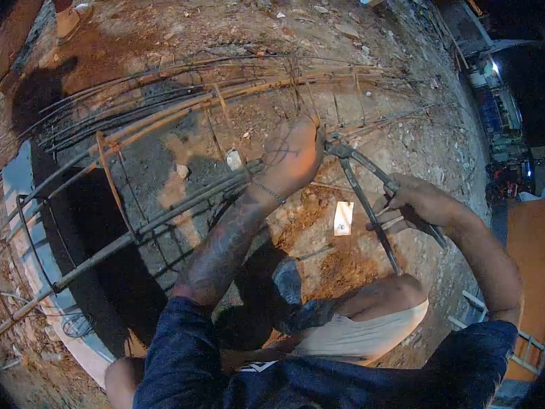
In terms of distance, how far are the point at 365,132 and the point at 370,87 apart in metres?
0.307

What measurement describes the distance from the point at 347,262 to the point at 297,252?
0.228 meters

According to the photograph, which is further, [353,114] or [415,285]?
[353,114]

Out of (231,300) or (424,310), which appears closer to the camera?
(424,310)

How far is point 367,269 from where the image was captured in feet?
2.467

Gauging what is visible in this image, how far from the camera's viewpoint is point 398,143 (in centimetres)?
91.0

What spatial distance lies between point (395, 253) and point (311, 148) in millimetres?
841

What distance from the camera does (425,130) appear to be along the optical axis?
1.142 metres

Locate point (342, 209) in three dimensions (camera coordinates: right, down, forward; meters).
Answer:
(0.244, 0.017, 0.706)

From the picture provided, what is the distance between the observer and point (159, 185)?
47.4 cm

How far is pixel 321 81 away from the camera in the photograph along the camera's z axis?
723mm

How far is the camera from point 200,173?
51.9cm

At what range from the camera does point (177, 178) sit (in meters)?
0.487

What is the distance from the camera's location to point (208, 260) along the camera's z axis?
0.250m

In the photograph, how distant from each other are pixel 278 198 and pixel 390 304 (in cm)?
27.8

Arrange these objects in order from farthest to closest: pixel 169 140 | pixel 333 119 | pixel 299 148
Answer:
1. pixel 333 119
2. pixel 169 140
3. pixel 299 148

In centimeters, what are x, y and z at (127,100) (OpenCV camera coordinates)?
(-40.1, -28.8, 42.5)

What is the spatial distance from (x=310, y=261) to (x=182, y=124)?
0.563m

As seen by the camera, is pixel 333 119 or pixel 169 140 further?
pixel 333 119

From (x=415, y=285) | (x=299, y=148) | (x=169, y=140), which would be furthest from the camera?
(x=169, y=140)

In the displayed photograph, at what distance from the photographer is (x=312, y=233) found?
0.653 meters

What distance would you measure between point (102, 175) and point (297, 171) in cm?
68.6

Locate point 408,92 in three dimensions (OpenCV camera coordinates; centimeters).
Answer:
(96.0, -78.3, 108.9)
